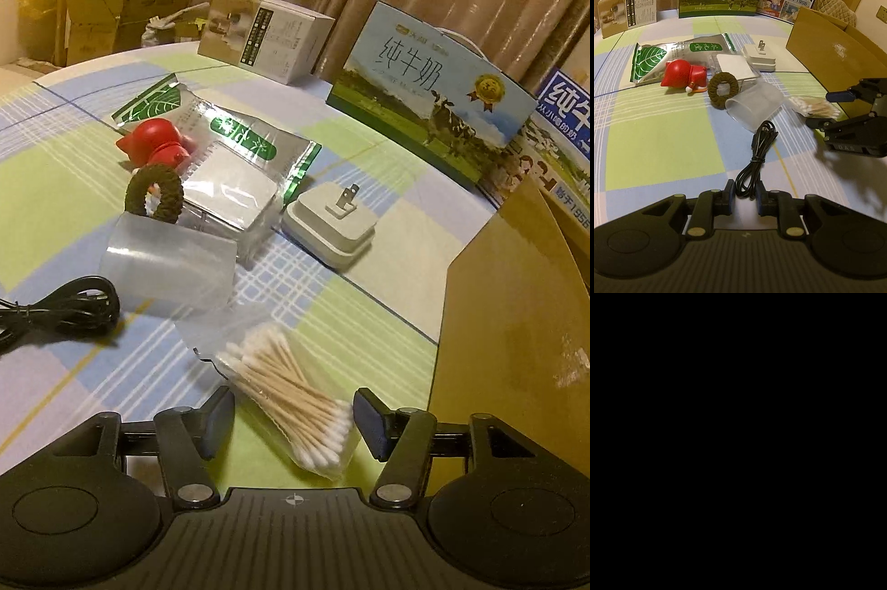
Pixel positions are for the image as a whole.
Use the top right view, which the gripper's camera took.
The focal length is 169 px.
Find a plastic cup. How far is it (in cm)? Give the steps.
Pixel: (754, 108)
Edge pixels: (743, 91), (769, 117)
Span in the image = √((769 − 743)² + (117 − 91)²) = 37 px
Physical span ≈ 4.8 cm
Depth = focal length × physical span ÷ span in the image = 169 × 4.8 ÷ 37 = 21.9 cm
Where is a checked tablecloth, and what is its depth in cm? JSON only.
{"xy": [649, 140], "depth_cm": 18.4}
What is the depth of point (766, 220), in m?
0.16
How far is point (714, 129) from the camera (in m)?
0.21
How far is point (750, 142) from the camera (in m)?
0.21
